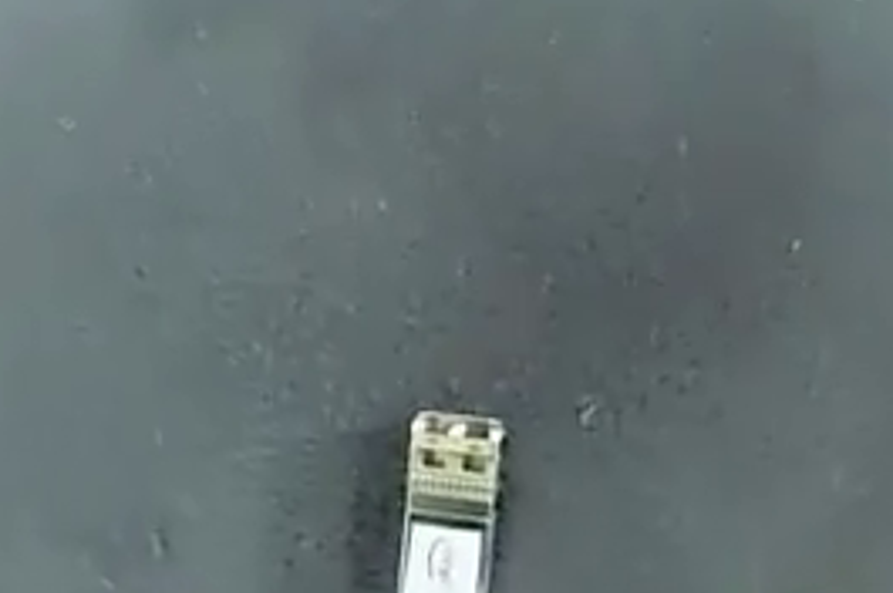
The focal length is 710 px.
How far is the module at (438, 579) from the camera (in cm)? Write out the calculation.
True span ≈ 1.4 cm
Edges: (400, 577), (491, 584)
Apparent span = sqrt((491 - 400)^2 + (584 - 577)^2) = 91 px
Distance = focal length * true span / apparent span = 710 * 1.4 / 91 = 10.9 cm
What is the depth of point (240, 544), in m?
0.118
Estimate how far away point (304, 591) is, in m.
0.117
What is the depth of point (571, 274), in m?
0.116
